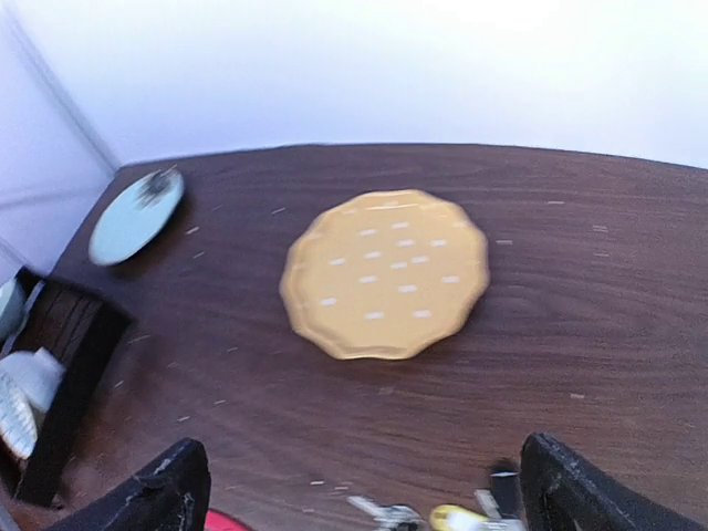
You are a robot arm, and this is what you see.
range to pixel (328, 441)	296 millimetres.
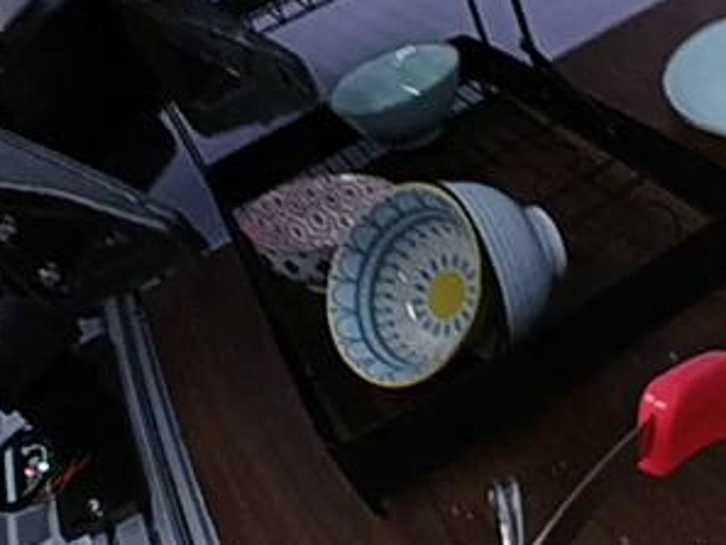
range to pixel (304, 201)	625 millimetres.
